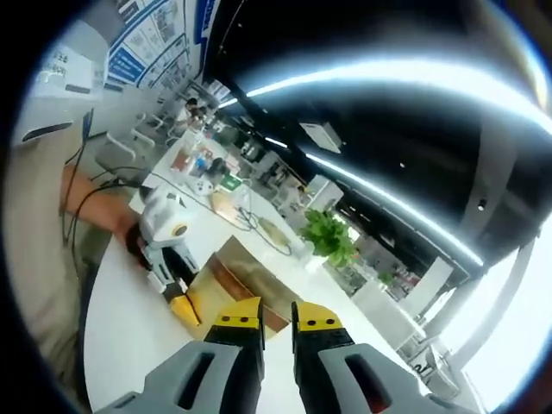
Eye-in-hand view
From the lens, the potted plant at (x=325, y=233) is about 87.6 centimetres away.
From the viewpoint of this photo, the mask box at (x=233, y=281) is 19.6 centimetres away.
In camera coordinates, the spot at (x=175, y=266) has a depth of 26.1 centimetres.
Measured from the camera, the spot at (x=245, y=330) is 7.3 centimetres away.
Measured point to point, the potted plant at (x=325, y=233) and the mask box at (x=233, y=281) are 72.9 centimetres apart.
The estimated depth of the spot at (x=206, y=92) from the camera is 436.4 centimetres.
